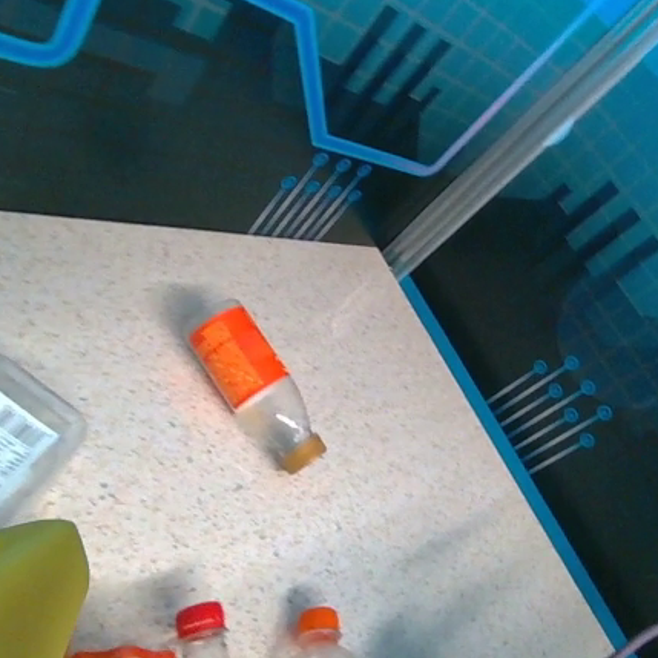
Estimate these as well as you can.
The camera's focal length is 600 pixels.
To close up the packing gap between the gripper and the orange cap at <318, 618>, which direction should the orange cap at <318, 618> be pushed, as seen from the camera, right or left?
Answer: right
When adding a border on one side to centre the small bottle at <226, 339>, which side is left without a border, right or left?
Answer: right
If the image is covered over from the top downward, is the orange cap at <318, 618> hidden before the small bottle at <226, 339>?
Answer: no
